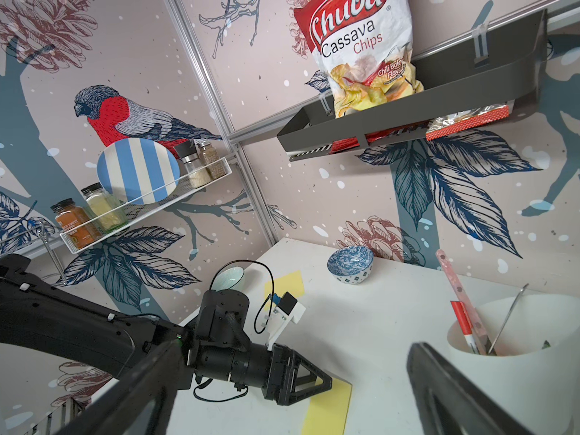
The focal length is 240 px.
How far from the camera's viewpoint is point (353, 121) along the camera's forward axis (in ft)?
1.225

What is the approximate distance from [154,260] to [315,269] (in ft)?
1.663

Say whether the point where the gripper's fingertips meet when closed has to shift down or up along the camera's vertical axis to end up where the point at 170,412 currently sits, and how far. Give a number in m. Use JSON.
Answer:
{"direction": "down", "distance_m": 0.019}

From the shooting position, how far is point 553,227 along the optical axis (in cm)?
41.6

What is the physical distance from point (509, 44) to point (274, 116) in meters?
0.492

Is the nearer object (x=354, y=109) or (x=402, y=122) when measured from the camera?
(x=402, y=122)

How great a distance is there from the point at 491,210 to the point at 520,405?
329 mm

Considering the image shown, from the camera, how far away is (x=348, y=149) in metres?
0.423

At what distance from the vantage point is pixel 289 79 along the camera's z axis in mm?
632

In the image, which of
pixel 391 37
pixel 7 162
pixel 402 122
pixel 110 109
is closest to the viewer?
pixel 402 122

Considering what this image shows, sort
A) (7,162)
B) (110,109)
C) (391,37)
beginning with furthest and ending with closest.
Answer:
1. (110,109)
2. (7,162)
3. (391,37)

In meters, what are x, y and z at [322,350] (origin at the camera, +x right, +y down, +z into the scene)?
(0.067, 0.252, 0.497)

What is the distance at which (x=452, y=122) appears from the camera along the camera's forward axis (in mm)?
292

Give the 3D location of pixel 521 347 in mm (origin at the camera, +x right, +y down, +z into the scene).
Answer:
(285, 149, 298)

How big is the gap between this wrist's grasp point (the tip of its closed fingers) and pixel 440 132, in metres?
0.316

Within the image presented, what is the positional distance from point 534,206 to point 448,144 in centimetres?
17.5

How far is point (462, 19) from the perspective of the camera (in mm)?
368

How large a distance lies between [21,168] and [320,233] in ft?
2.627

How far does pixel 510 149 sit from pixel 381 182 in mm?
244

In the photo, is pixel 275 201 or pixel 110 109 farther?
pixel 275 201

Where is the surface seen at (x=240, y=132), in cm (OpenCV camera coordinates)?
(-16.5, -26.6, 81.9)

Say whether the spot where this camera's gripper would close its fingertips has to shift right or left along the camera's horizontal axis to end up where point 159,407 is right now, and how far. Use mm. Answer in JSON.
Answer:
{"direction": "left", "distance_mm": 47}

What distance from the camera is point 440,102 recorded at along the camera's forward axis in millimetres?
288

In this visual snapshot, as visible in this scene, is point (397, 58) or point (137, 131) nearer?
point (397, 58)

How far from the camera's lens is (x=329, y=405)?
39.8cm

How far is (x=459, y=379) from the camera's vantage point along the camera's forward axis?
7.1 cm

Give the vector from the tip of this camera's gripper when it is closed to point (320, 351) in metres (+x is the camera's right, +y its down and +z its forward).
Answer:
(0.060, 0.204, 0.403)
